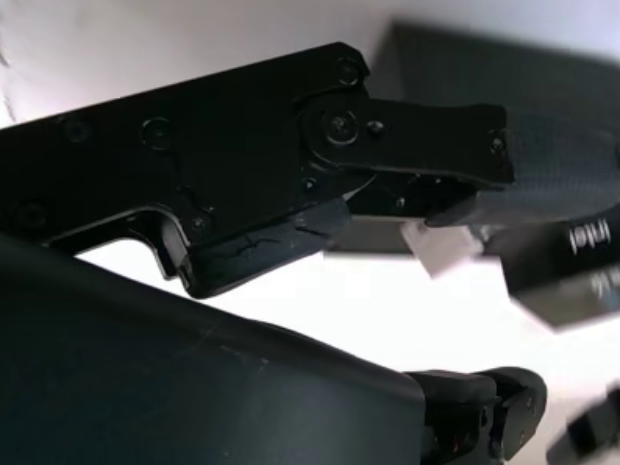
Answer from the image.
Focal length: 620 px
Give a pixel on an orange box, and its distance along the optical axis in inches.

not in the image

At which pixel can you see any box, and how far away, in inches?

(528, 77), 7in

